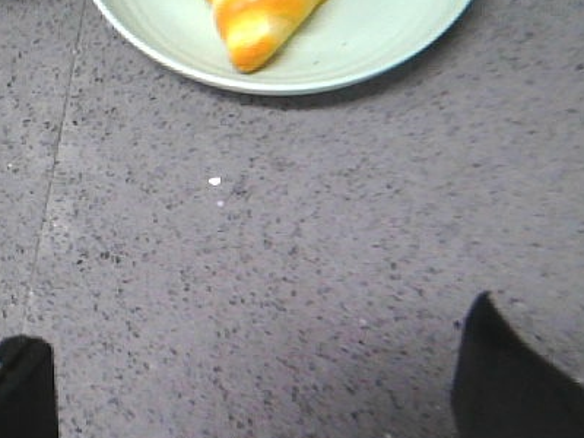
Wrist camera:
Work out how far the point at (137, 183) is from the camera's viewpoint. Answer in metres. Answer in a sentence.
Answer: The distance from the camera to the point at (137, 183) is 0.313 metres.
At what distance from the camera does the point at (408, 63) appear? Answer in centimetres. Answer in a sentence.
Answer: From the lens, the point at (408, 63) is about 34.0 centimetres away.
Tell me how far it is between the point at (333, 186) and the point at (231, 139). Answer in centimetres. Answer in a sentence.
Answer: A straight line from the point at (333, 186) to the point at (231, 139) would be 5.1 centimetres long.
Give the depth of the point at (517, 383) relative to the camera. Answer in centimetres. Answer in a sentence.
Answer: The estimated depth of the point at (517, 383) from the camera is 9.6 centimetres.
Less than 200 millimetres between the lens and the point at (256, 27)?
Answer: no
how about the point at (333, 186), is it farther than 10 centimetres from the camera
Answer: yes
